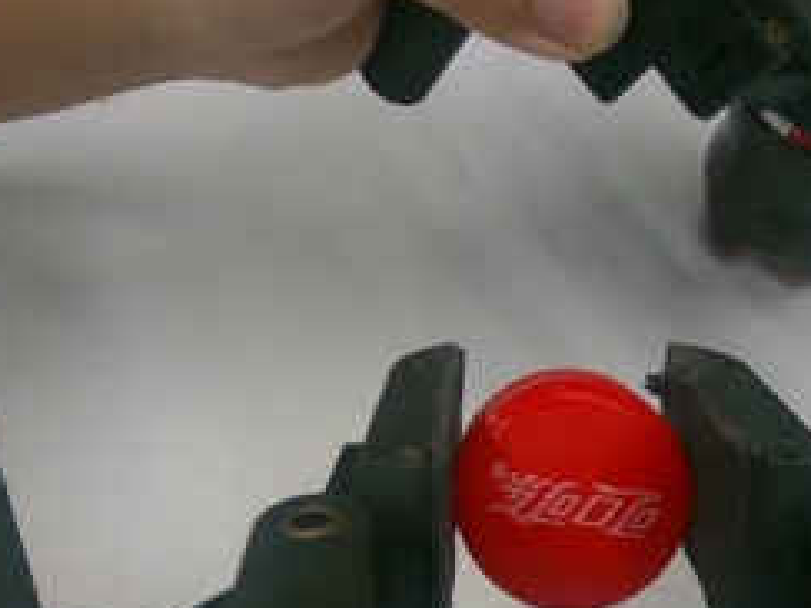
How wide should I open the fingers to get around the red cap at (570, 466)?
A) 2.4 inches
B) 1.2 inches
B
